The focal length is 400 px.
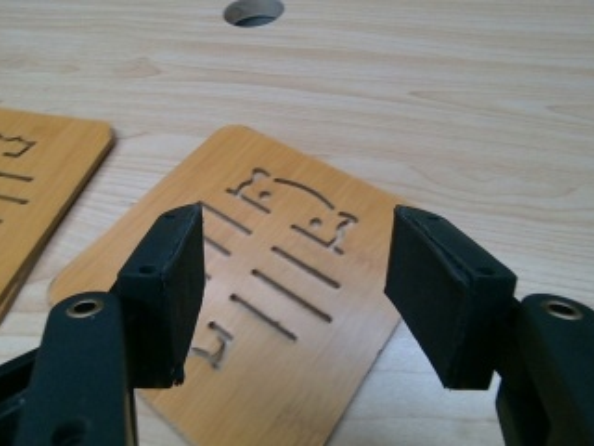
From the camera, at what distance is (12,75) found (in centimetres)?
29.2

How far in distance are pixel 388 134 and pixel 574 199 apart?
0.095m

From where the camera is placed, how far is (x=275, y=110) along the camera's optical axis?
0.252 m

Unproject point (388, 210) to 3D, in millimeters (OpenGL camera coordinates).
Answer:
(45, 6, -204)

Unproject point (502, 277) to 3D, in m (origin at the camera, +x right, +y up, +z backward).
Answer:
(0.036, -0.010, -0.074)

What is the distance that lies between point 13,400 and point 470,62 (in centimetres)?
29.3

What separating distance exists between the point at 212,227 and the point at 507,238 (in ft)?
0.457

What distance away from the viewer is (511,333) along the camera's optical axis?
76mm

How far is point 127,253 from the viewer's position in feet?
0.638

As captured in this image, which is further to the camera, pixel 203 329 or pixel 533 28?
pixel 533 28

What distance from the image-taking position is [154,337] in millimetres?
75

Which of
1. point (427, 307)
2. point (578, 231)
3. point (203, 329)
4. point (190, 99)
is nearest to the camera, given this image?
point (427, 307)

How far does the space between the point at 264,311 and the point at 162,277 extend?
0.107 meters

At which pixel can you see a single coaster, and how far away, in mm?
[290, 231], 198 mm

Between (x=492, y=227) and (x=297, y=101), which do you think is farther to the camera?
(x=297, y=101)

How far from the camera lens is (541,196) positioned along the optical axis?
20.6cm

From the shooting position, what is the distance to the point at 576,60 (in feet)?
0.872

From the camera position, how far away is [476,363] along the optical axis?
0.080 meters
